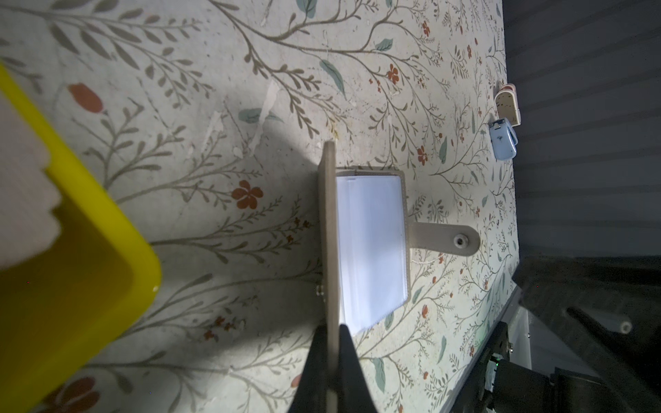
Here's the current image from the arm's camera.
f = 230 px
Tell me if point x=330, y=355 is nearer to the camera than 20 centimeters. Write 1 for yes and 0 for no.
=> 1
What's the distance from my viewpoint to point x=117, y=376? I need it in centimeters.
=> 8.2 centimeters
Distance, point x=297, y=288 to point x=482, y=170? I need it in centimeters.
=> 33.9 centimeters
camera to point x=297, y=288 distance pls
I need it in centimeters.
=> 13.2 centimeters
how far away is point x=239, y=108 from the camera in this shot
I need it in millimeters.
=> 113 millimeters
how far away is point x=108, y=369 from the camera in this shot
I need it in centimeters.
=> 8.1 centimeters
